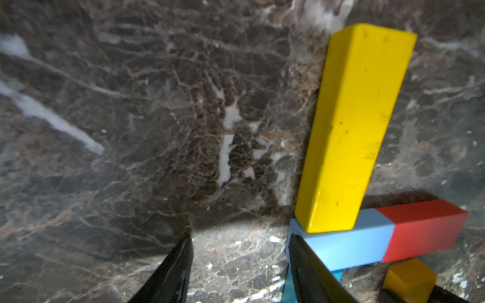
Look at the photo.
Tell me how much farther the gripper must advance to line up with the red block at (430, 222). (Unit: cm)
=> 1.1
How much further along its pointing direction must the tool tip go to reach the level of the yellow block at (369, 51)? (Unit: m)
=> 0.011
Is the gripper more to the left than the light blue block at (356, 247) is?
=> Yes
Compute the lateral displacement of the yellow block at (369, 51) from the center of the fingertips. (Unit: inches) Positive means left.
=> -2.0
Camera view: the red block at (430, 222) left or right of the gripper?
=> right
